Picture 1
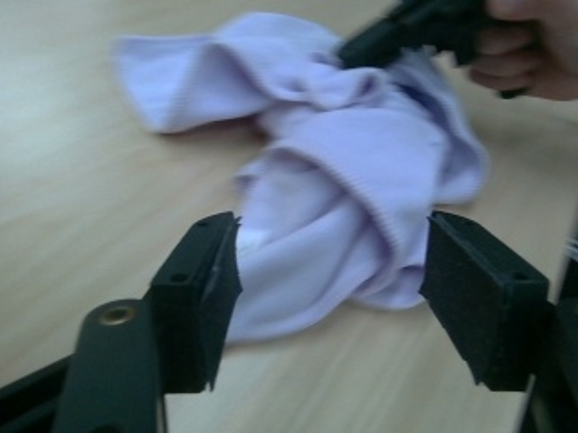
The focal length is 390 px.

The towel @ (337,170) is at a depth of 0.19 metres.
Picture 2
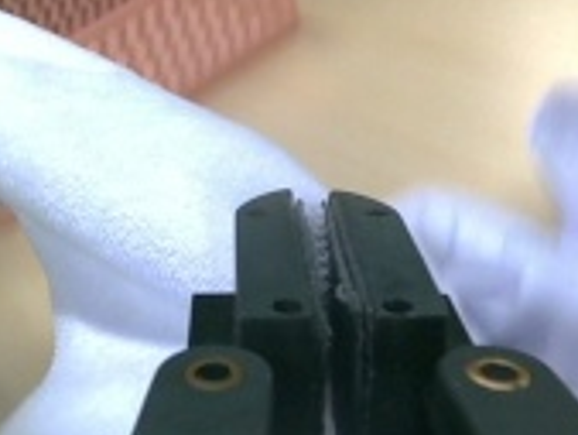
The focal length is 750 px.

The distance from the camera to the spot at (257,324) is 0.08 metres.
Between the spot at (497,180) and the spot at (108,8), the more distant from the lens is the spot at (108,8).
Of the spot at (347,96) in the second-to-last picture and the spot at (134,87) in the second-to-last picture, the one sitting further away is the spot at (134,87) in the second-to-last picture.
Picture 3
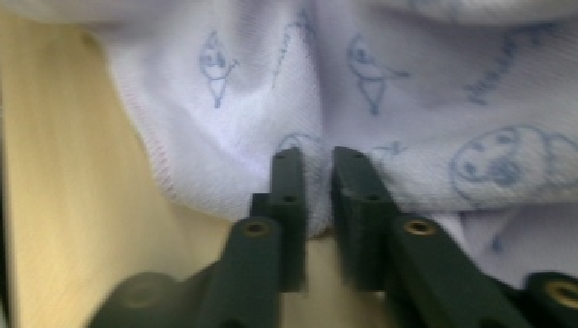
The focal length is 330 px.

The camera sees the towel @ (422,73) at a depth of 0.10 metres.
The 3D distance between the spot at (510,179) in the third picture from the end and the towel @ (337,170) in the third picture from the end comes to 0.19 metres.
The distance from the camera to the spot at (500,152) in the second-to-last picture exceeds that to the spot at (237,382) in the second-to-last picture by 0.33 metres.
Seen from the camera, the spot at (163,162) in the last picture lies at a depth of 0.12 metres.
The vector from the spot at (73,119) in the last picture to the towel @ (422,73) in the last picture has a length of 0.16 metres.
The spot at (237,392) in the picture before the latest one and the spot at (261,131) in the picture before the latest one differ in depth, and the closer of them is the spot at (237,392) in the picture before the latest one.
